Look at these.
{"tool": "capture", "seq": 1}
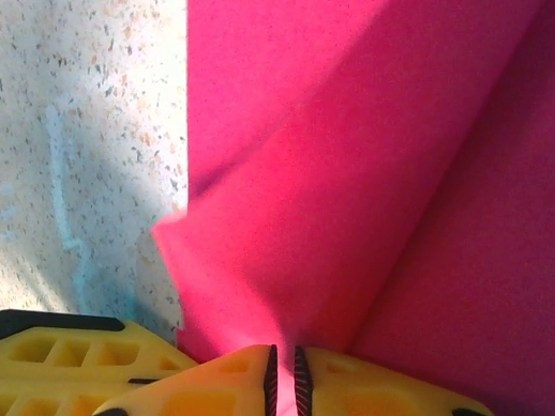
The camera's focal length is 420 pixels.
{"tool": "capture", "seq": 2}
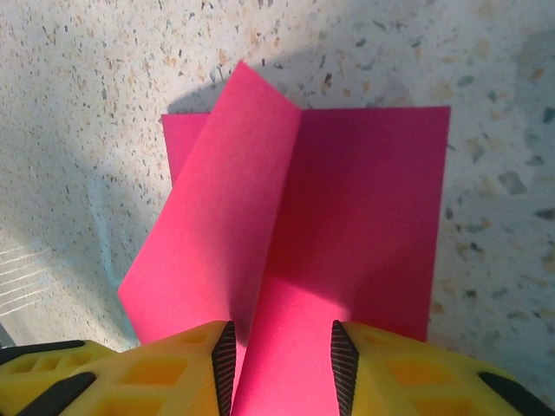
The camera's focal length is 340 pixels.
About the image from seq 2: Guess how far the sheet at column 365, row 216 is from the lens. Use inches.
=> roughly 3.3 inches
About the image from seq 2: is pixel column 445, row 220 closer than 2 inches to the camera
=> no
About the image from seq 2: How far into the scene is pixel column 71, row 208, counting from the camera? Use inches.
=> roughly 8.2 inches
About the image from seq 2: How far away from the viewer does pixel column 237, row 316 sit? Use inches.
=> roughly 4.4 inches
